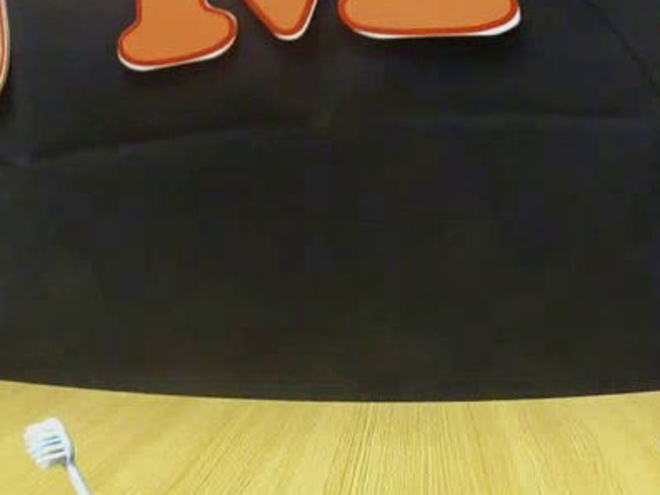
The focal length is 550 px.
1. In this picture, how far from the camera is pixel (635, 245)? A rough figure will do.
It's about 42 cm away.
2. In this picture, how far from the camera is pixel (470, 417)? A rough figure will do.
It's about 46 cm away.
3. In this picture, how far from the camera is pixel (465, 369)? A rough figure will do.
It's about 49 cm away.
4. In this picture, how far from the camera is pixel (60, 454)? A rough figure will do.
It's about 17 cm away.
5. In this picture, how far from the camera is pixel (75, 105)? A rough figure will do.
It's about 47 cm away.
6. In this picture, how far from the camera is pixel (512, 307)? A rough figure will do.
It's about 47 cm away.
